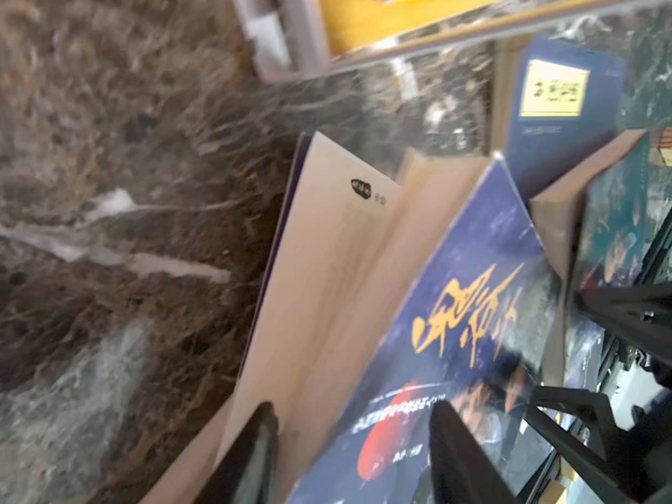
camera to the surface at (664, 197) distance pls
About 519 mm
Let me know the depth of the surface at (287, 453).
About 100 mm
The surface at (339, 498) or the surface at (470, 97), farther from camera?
The surface at (470, 97)
